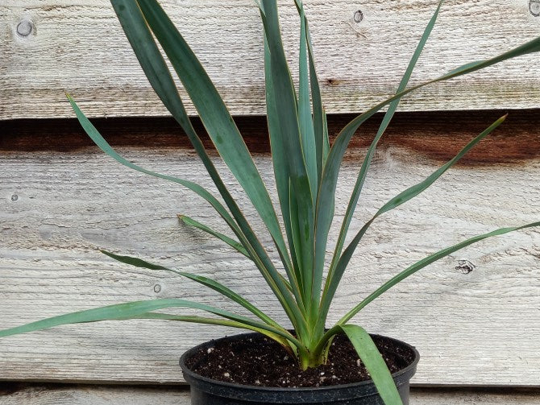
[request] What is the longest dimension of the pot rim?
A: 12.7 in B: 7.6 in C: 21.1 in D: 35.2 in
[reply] B: 7.6 in
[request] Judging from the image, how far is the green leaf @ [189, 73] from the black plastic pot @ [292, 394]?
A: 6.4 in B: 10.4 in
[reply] B: 10.4 in
